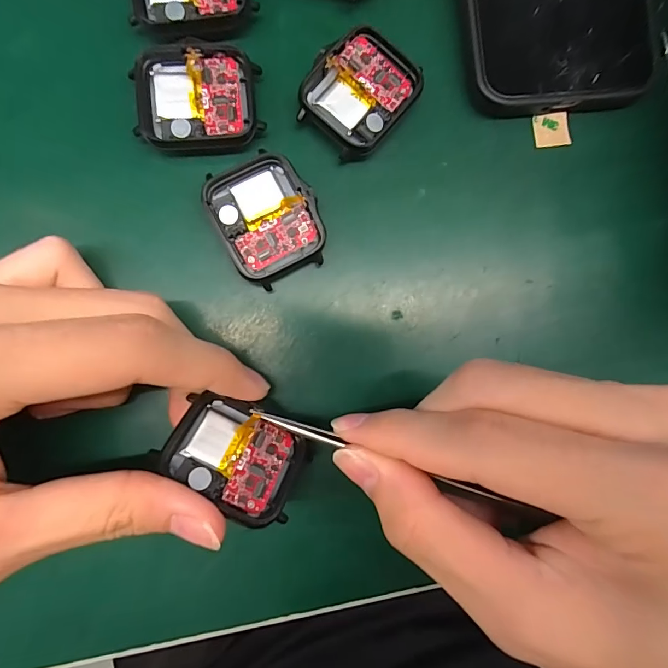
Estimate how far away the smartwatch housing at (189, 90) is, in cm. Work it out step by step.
Edges: (129, 73), (260, 73)
Actual size ≈ 5.1 cm
Size in the image = 260 − 129 = 131 px
Focal length ≈ 410 px
Depth = focal length × actual size / size in the image = 410 × 5.1 / 131 = 16.0 cm
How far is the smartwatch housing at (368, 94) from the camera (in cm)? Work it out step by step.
Edges: (377, 32), (298, 122)
Actual size ≈ 4.8 cm
Size in the image = √((377 − 298)² + (122 − 32)²) = 120 px
Depth = focal length × actual size / size in the image = 410 × 4.8 / 120 = 16.4 cm
